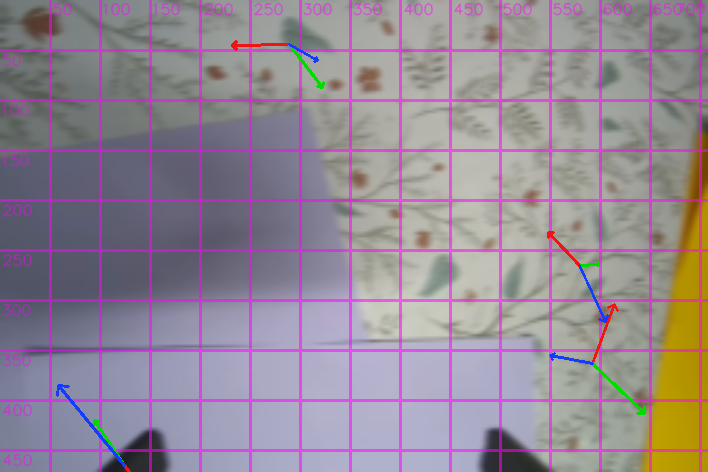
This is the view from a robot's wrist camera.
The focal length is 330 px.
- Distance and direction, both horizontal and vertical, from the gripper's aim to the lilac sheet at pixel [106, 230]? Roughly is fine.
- Correction is 106 millimetres to the left and 25 millimetres up.
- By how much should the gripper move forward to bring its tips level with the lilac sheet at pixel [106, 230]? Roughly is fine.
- Roughly 90 millimetres ahead of the tips.
